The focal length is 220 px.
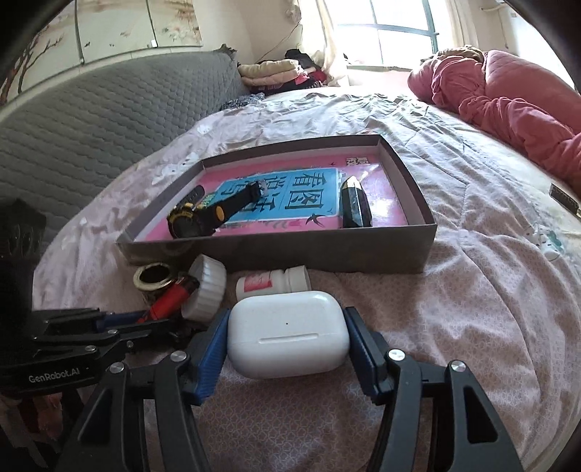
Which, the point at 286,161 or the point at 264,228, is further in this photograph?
the point at 286,161

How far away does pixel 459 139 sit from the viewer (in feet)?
1.050

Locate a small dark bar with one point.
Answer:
(565,200)

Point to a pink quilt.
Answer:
[508,102]

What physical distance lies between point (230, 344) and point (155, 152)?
97.2 cm

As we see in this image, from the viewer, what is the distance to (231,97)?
1308 millimetres

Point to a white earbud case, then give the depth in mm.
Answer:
(287, 334), 94 mm

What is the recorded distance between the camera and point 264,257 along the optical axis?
0.516 feet

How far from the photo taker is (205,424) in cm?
9.1

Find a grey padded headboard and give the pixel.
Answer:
(91, 123)

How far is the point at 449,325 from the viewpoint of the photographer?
0.322 feet

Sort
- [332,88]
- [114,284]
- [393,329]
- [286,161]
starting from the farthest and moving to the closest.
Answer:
[332,88] > [286,161] > [114,284] > [393,329]

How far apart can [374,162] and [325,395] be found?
276 mm

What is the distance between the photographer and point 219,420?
9.2 centimetres

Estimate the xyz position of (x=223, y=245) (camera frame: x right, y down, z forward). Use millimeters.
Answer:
(-46, -6, 156)

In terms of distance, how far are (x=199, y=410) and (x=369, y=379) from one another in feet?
0.315

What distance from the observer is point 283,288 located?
13.5 cm

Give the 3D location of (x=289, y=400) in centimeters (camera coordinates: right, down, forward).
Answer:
(0.1, 7.7, 10.0)

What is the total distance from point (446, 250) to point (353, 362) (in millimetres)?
110

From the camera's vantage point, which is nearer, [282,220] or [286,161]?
[282,220]

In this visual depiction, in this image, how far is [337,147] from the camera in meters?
0.300

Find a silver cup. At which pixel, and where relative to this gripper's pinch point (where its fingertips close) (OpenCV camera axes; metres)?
(154, 278), offset (-0.122, -0.015, 0.047)

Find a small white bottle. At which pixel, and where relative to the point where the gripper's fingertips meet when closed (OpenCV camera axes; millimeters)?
(272, 281), offset (-11, -19, 8)
